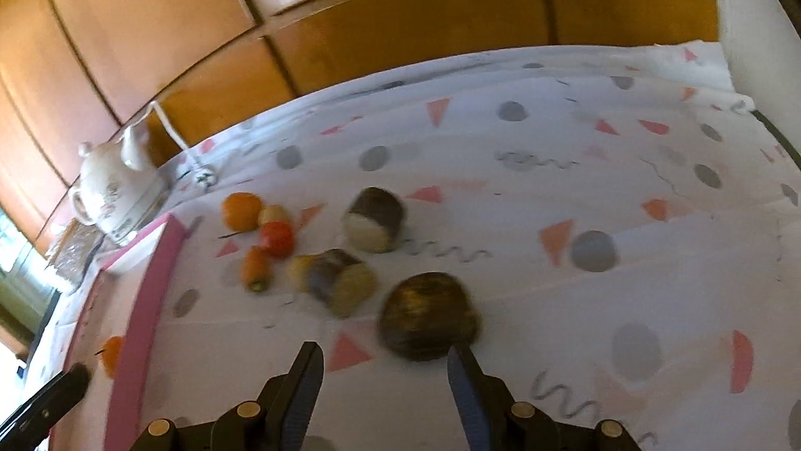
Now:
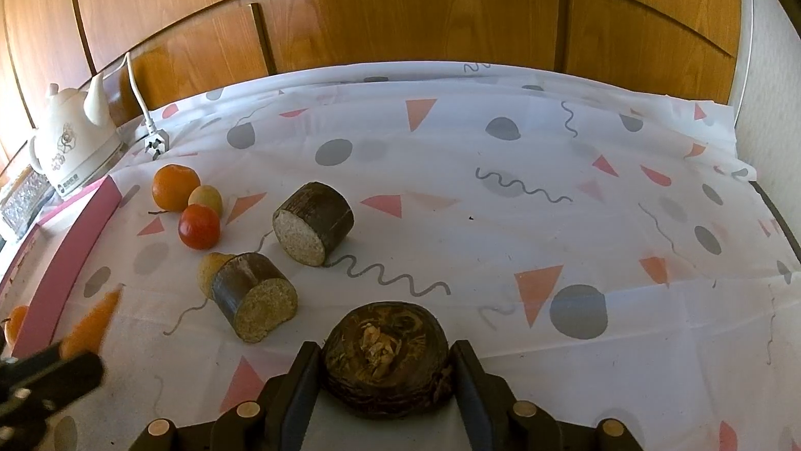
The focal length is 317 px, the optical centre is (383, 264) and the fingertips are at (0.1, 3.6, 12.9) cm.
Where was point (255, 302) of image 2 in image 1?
[344, 286]
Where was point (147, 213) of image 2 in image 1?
[218, 238]
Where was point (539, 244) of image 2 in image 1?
[555, 204]
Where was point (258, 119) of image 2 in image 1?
[298, 140]
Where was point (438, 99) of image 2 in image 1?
[453, 97]
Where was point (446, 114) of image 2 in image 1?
[462, 109]
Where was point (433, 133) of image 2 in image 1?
[454, 127]
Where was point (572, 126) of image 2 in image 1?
[572, 97]
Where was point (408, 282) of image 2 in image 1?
[457, 252]
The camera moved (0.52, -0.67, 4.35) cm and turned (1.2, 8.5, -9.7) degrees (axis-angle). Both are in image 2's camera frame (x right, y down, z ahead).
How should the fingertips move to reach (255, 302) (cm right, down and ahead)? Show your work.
In image 1: (344, 286)
Lens distortion: too large to triangulate
Depth ≈ 11.9 cm
Right of the camera ≈ -5.1 cm
Down from the camera ≈ 1.5 cm
From the fingertips = (right, down, depth) - fingertips = (-5.1, 1.5, 11.9) - (0.1, 3.6, 12.9) = (-5.2, -2.1, -1.0) cm
If I closed now, would that point be between the fingertips? no
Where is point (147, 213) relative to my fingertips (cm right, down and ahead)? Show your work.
In image 1: (218, 238)
Lens distortion: too large to triangulate
Depth ≈ 21.0 cm
Right of the camera ≈ -19.9 cm
Down from the camera ≈ -4.2 cm
From the fingertips = (right, down, depth) - fingertips = (-19.9, -4.2, 21.0) - (0.1, 3.6, 12.9) = (-20.0, -7.8, 8.1) cm
If I closed now, would that point be between the fingertips? no
